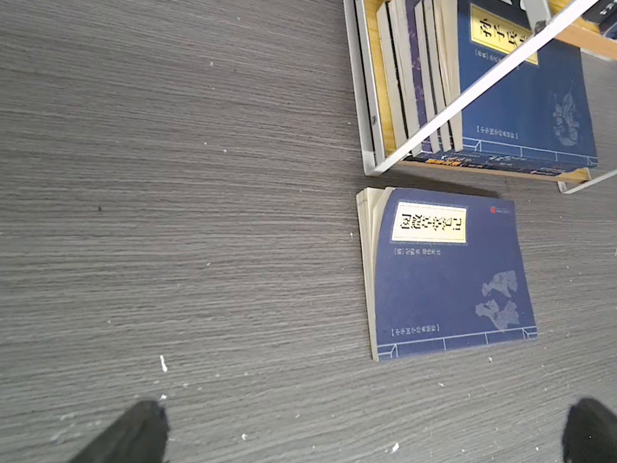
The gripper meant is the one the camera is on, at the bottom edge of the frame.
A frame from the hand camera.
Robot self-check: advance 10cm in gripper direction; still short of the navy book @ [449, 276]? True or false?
true
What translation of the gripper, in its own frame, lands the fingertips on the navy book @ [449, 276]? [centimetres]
right 8.2cm, then down 14.9cm, then forward 24.2cm
